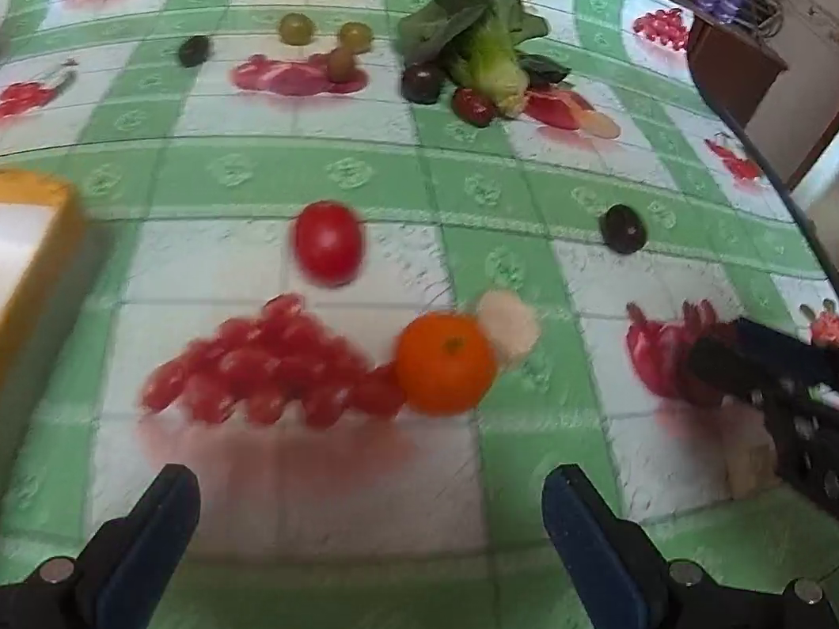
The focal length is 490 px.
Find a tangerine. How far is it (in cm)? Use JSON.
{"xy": [445, 360], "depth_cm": 15.1}
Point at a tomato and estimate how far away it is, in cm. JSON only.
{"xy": [326, 228], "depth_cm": 17.5}
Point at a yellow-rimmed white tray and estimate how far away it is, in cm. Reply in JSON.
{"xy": [13, 228], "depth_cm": 17.2}
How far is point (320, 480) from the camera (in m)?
0.152
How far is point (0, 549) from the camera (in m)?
0.120
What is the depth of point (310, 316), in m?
0.184
